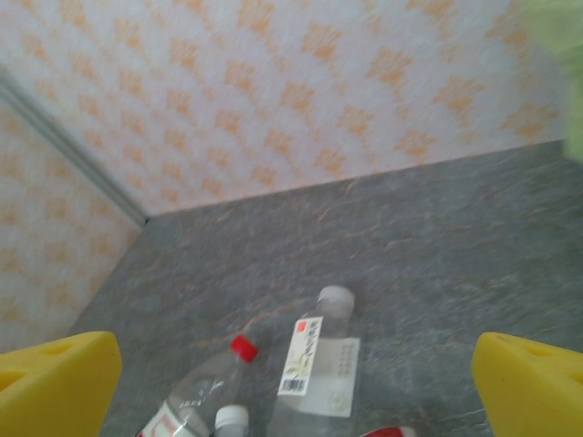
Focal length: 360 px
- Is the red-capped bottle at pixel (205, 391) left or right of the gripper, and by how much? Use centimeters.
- left: 9.6cm
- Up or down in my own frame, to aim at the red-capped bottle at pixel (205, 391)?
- down
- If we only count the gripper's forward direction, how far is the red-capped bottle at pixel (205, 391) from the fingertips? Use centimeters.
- 18.7cm
